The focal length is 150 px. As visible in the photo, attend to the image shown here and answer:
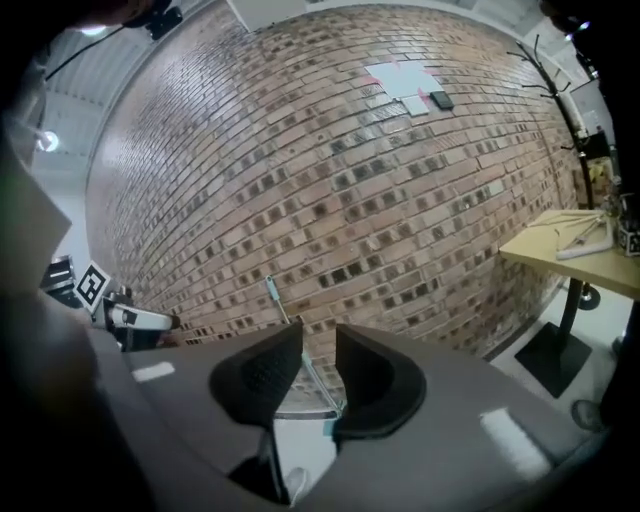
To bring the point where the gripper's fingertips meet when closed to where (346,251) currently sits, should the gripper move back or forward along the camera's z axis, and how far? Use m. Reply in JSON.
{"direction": "forward", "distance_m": 0.414}

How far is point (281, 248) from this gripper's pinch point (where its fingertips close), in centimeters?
46.9

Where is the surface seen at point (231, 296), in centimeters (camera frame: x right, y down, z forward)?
(-41.0, 21.3, 62.0)

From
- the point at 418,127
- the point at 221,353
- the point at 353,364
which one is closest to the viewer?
the point at 221,353

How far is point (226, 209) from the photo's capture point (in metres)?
0.558

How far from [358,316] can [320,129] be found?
0.721 metres

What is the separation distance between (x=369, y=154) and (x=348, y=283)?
46.5 centimetres

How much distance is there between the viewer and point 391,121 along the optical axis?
1.390ft

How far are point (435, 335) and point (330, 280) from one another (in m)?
0.545

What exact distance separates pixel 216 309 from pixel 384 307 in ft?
2.584

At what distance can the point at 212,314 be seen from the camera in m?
0.660

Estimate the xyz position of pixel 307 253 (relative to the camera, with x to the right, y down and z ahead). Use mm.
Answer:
(-48, 12, 540)

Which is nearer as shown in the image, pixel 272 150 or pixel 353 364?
pixel 353 364

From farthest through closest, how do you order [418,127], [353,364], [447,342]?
[447,342], [418,127], [353,364]

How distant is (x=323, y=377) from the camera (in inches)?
24.68

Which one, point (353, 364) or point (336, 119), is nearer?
point (353, 364)

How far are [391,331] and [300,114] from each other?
0.937 metres

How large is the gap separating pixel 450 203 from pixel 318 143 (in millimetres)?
530

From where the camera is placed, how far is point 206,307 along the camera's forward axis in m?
0.660

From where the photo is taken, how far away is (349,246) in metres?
0.517

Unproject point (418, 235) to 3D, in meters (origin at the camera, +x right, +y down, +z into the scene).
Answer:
(0.346, -0.052, 0.478)

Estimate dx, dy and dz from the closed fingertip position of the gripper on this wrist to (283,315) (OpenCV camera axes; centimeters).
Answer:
(-14.9, 22.2, 48.8)

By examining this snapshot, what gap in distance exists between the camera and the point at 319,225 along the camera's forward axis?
51.9 cm

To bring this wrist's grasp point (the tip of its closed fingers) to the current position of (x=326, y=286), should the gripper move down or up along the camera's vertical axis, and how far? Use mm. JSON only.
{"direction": "down", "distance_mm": 82}

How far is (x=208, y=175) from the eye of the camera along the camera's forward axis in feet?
1.794

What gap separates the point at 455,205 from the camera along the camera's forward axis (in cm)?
43.9
